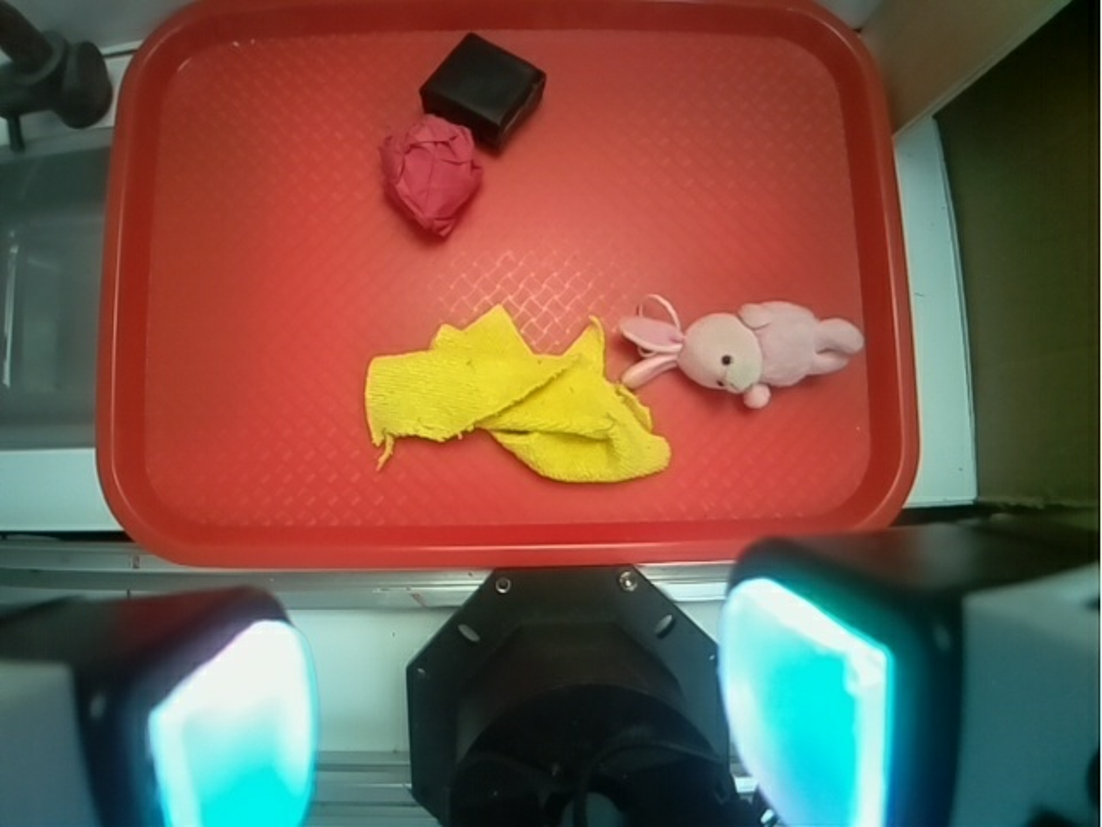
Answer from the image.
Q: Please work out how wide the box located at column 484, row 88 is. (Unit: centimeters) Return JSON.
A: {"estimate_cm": 5.0}
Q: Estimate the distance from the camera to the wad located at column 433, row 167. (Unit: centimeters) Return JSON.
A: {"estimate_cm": 27.1}
